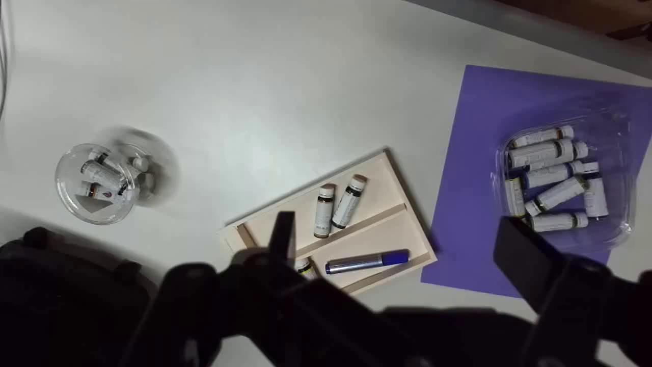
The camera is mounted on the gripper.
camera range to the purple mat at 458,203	21.7 inches.
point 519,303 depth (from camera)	22.9 inches.
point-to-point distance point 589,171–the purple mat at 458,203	6.8 inches.
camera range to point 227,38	20.6 inches.
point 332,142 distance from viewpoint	21.5 inches.
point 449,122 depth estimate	20.6 inches.
